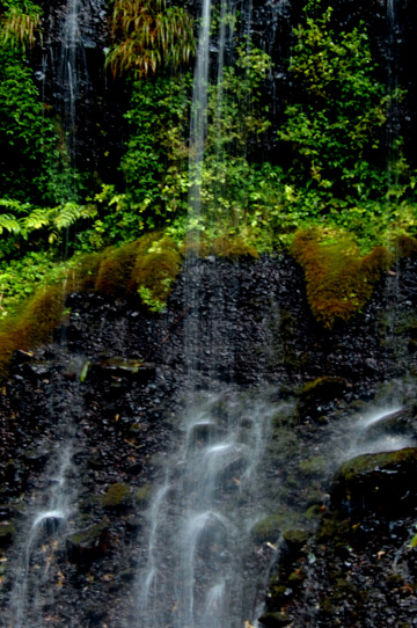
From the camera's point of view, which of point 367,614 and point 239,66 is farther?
point 239,66

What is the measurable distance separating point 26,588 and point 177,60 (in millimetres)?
6314

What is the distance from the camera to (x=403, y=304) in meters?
7.07

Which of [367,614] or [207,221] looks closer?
[367,614]

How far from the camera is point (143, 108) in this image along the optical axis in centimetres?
872

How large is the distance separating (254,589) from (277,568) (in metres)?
0.29

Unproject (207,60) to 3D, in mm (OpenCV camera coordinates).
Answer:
(-10, -3159, 8659)

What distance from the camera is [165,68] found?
28.4 feet

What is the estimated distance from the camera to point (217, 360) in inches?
292

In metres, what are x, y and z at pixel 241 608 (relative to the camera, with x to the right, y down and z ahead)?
(0.27, 2.43, 5.55)

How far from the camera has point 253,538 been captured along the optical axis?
228 inches

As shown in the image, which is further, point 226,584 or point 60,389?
point 60,389

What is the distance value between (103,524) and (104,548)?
228 millimetres

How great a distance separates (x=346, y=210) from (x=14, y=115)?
14.3ft

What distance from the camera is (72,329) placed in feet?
25.2

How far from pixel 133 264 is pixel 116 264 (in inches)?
8.2

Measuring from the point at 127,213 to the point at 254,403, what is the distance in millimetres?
3041

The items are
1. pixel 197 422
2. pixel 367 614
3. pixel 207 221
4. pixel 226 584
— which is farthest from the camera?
pixel 207 221

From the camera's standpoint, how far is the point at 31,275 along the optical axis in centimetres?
821

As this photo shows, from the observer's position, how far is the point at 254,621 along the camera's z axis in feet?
17.7

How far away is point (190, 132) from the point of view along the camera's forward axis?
8.64 metres

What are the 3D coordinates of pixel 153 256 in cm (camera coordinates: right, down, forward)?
(-64, -66, 799)

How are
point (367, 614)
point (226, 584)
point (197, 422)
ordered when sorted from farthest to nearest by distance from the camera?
point (197, 422)
point (226, 584)
point (367, 614)
